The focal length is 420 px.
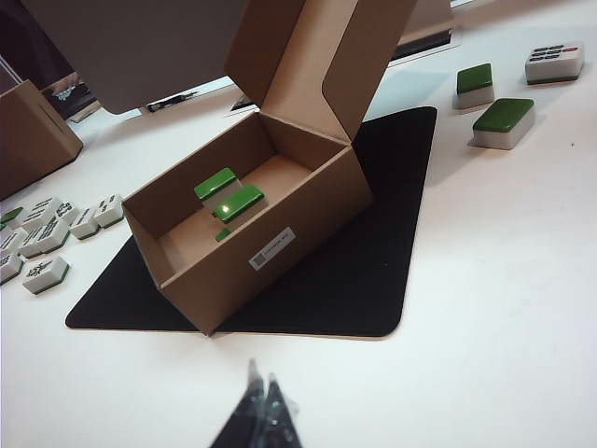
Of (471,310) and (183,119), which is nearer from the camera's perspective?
(471,310)

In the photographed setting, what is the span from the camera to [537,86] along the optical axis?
0.410m

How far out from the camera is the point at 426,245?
0.318 metres

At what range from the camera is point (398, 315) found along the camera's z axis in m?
0.280

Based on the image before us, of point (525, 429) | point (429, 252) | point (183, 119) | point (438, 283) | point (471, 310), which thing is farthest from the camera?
point (183, 119)

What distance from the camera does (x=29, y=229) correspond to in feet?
2.287

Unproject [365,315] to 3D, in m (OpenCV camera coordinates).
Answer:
(0.042, 0.063, 0.291)

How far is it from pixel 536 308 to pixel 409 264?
0.290 ft

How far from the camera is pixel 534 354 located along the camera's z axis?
0.228 metres

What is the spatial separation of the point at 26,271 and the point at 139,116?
0.517 m

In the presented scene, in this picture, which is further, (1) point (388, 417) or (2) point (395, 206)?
(2) point (395, 206)

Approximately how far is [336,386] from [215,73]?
745mm

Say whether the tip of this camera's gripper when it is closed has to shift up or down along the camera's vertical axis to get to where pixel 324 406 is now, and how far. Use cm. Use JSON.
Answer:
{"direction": "down", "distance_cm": 7.4}

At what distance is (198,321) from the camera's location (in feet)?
1.082

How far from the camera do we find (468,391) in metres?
0.228

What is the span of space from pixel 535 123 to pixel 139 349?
39.6 cm

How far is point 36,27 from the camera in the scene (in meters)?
1.211

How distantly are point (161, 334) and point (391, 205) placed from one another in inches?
9.00

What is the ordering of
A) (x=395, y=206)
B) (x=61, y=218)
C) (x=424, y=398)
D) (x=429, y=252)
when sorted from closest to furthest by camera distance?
(x=424, y=398)
(x=429, y=252)
(x=395, y=206)
(x=61, y=218)

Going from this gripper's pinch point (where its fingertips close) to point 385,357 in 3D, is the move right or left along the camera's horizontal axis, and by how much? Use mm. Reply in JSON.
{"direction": "right", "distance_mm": 60}

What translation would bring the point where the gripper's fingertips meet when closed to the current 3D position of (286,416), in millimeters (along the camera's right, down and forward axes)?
(-2, 82, 166)

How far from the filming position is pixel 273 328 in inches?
12.50

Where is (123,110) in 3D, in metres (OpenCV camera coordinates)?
(-0.423, -0.263, 1.001)

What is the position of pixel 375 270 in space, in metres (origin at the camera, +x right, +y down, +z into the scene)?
(0.054, 0.036, 0.317)

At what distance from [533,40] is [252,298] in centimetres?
42.2

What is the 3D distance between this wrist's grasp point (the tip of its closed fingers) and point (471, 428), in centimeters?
16.4
